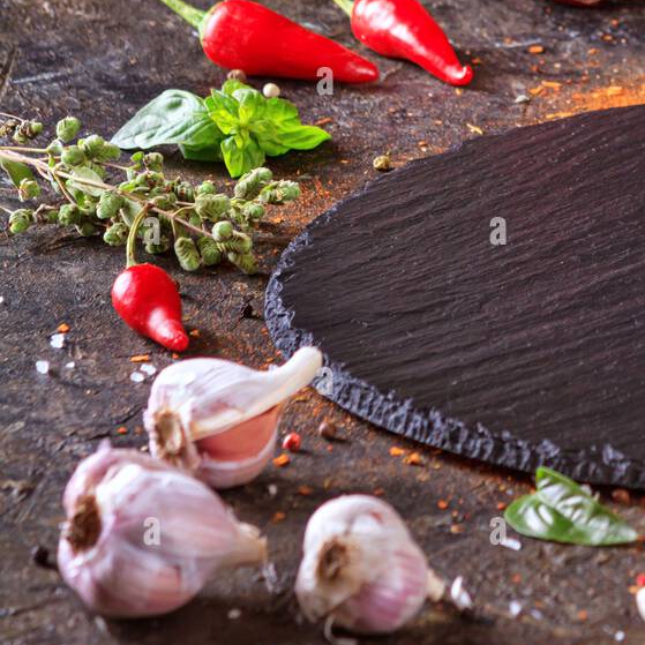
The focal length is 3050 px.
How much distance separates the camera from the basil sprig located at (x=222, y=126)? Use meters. Estimated at 0.878m.
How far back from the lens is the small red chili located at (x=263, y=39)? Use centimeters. I'd say 92.7cm.
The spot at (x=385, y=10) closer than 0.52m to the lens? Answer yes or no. No.
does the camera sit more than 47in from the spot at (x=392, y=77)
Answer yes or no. No.
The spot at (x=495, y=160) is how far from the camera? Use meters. I'd say 0.871m.
